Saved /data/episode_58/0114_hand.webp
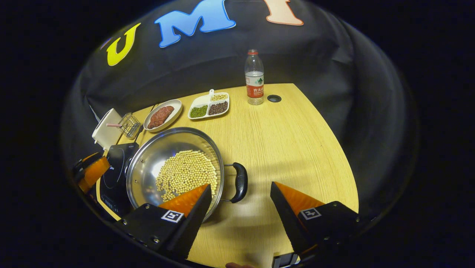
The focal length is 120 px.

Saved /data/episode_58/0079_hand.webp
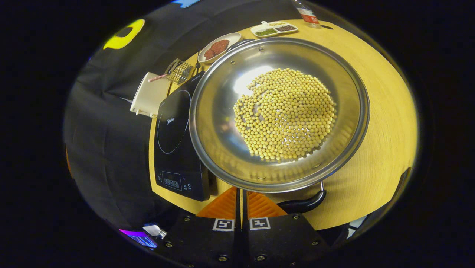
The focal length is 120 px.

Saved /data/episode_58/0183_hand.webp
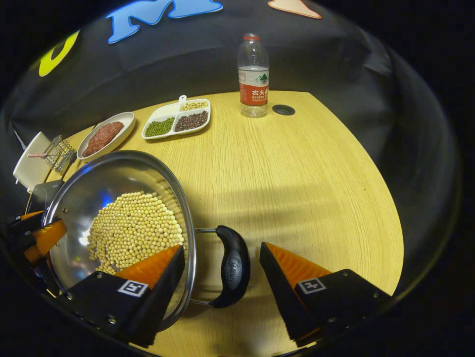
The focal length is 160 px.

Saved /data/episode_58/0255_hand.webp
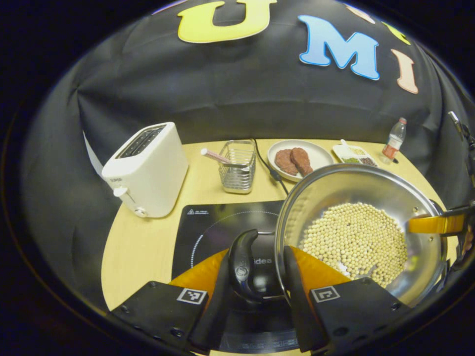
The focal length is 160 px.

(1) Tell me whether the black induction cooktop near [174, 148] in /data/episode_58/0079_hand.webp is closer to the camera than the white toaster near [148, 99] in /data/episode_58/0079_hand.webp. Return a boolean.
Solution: True
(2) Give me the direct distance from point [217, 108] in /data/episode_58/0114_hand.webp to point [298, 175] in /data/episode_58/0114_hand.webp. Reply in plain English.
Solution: approx 35 cm
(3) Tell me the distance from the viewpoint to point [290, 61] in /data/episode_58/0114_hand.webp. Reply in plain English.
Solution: I'd say 39 cm.
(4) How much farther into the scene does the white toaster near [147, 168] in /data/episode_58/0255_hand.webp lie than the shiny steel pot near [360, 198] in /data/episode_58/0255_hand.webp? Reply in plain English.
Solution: About 5 cm further away.
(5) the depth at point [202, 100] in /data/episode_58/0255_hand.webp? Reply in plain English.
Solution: About 43 cm from the camera.
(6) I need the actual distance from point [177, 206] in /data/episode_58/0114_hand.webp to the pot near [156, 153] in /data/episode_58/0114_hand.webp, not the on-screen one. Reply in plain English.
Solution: They're about 27 cm apart.
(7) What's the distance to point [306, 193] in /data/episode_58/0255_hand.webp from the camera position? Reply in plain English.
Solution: Around 18 cm.
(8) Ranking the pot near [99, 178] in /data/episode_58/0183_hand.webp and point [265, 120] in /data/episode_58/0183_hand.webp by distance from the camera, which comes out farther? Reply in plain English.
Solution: Point [265, 120] in /data/episode_58/0183_hand.webp, by depth.
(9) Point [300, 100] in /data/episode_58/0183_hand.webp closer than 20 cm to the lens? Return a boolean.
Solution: False
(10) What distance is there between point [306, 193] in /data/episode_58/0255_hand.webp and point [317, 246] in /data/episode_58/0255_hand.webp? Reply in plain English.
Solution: Estimated: 8 cm.
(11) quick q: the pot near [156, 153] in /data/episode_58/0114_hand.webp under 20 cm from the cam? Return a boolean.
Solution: False
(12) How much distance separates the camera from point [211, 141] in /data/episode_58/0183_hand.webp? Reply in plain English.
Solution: Estimated at 28 cm.
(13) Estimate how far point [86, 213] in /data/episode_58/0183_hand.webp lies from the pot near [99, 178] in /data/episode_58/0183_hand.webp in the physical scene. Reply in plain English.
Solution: Roughly 8 cm in a straight line.
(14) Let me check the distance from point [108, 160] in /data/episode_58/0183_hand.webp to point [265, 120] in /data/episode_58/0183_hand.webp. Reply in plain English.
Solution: About 31 cm.
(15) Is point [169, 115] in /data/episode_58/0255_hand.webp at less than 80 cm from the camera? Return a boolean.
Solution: True
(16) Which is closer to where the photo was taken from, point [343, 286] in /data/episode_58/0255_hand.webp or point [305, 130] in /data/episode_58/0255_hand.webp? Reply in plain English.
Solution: Point [343, 286] in /data/episode_58/0255_hand.webp is nearer.
